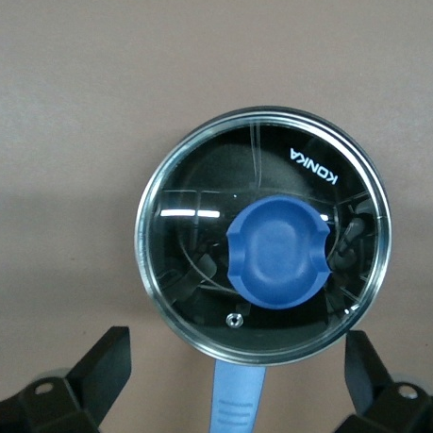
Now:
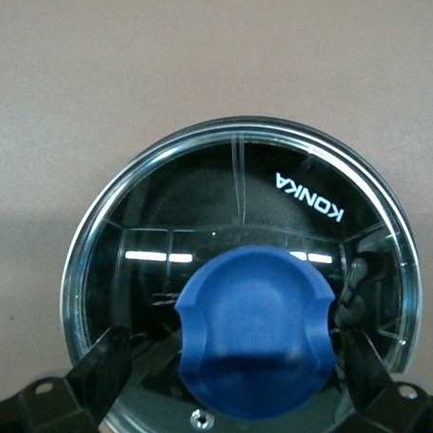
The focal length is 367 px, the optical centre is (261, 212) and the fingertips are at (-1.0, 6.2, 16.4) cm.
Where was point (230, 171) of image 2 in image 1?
[249, 146]
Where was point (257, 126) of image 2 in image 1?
[276, 114]
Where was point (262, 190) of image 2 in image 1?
[273, 161]
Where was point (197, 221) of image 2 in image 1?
[221, 185]
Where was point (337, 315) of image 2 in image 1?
[331, 260]
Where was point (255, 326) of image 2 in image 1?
[277, 249]
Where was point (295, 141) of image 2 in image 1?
[304, 125]
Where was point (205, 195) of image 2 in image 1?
[228, 165]
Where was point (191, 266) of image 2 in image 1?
[218, 220]
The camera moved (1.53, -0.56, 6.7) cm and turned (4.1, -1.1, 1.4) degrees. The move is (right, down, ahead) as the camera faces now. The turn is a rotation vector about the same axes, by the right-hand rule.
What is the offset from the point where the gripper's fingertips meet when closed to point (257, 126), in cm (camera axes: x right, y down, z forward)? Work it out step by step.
Match in image 1: (276, 114)
Lens distortion: small
Without the rotation = (276, 114) rotated by (-4.1, 1.1, -1.4) degrees = (281, 141)
Parallax in x = 281 − 257 = 24 px
Pixels from centre = 281 − 261 = 20 px
Depth = (focal length × move right − pixels from centre × move ahead) ÷ parallax = (367 × 1.53 − 20 × 6.7) ÷ 24 = (561.51 − 134) ÷ 24 = 427.51 ÷ 24 = 17.8 cm
Right of the camera = (x − centre x) × depth ÷ focal length = (257 − 261) × 17.8 ÷ 367 = -0.2 cm
Down from the camera = (y − centre y) × depth ÷ focal length = (126 − 212) × 17.8 ÷ 367 = -4.2 cm
Offset = (right, down, depth) − fingertips = (-0.2, -4.2, 17.8) − (-1.0, 6.2, 16.4) = (0.8, -10.4, 1.4) cm
Between the fingers? no
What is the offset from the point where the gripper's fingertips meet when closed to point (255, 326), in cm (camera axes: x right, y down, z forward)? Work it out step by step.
Match in image 1: (277, 249)
Lens distortion: small
Without the rotation = (277, 249) rotated by (-4.1, 1.1, -1.4) degrees = (285, 275)
Parallax in y = 275 − 326 = -51 px
Pixels from centre = 275 − 212 = 63 px
Depth = (focal length × move down − pixels from centre × move ahead) ÷ parallax = (367 × (-0.56) − 63 × 6.7) ÷ (-51) = (-205.52 − 422.1) ÷ (-51) = -627.62 ÷ (-51) = 12.3 cm
Right of the camera = (x − centre x) × depth ÷ focal length = (255 − 261) × 12.3 ÷ 367 = -0.2 cm
Down from the camera = (y − centre y) × depth ÷ focal length = (326 − 212) × 12.3 ÷ 367 = 3.8 cm
Offset = (right, down, depth) − fingertips = (-0.2, 3.8, 12.3) − (-1.0, 6.2, 16.4) = (0.8, -2.4, -4.1) cm
Between the fingers? no
